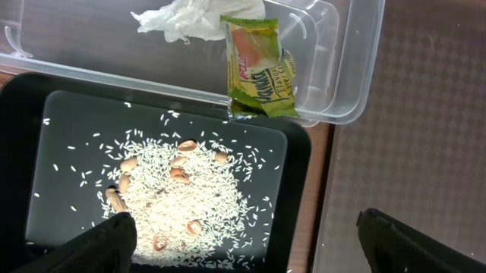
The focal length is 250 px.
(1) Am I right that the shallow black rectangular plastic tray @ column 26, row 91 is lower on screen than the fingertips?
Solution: No.
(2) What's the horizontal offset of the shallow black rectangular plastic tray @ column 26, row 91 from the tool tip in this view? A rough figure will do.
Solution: Left: 7 inches.
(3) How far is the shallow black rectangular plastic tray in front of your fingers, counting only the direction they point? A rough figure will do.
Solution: 5 inches.
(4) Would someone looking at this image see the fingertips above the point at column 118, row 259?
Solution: Yes.
